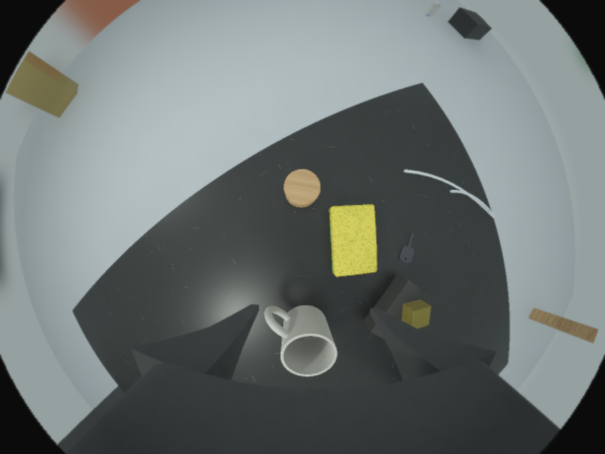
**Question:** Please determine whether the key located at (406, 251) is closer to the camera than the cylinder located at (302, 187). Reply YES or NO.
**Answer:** NO

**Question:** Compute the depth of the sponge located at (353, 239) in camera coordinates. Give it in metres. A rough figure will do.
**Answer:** 0.27 m

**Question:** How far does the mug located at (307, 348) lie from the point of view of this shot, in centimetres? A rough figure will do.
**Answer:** 26 cm

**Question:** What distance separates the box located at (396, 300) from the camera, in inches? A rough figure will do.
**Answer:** 10 in

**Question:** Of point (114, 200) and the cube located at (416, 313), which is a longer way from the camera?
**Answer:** point (114, 200)

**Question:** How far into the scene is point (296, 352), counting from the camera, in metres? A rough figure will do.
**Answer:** 0.25 m

